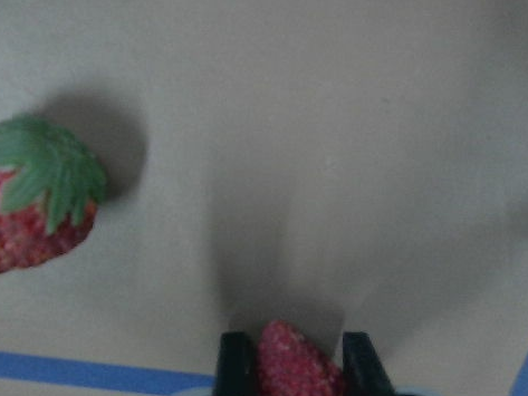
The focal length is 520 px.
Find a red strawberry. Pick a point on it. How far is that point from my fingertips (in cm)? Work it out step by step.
Where the fingertips would meet: pixel (294, 365), depth ≈ 16.0 cm
Red strawberry: pixel (26, 185), depth ≈ 10.4 cm
Ahead = object depth - fingertip depth = 10.4 - 16.0 = -5.6 cm
Right of the fingertips ≈ -5.8 cm
Down from the fingertips ≈ -5.6 cm
Distance = sqrt(ahead^2 + right^2 + down^2) = sqrt((-5.6)^2 + (-5.8)^2 + (-5.6)^2) = 9.8 cm
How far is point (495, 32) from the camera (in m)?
0.126
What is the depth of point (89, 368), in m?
0.156
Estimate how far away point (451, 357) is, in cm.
16.1
